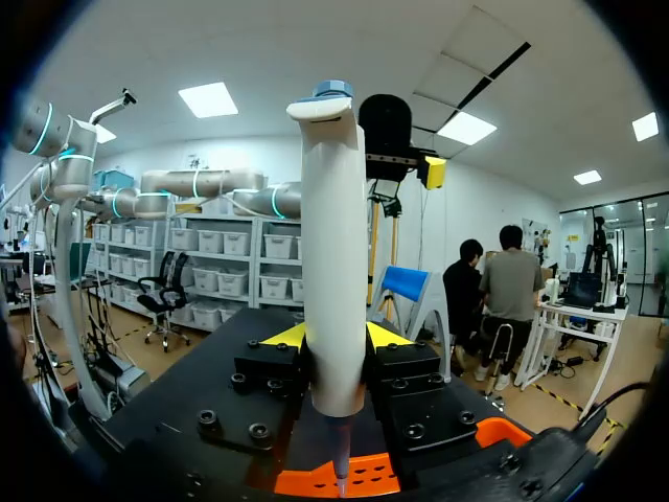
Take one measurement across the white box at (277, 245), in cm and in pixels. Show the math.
Real size: about 25.8 cm
Endpoints: (266, 245), (291, 247)
Apparent size = sqrt((291 - 266)^2 + (247 - 245)^2) = 25 px
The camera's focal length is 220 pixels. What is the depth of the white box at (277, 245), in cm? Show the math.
Depth = focal length * real size / apparent size = 220 * 25.8 / 25 = 227.0 cm
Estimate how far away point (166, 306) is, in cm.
147.5
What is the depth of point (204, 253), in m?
2.058
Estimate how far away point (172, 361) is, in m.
1.321
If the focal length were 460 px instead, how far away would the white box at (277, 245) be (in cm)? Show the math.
Depth = focal length * real size / apparent size = 460 * 25.8 / 25 = 474.7 cm
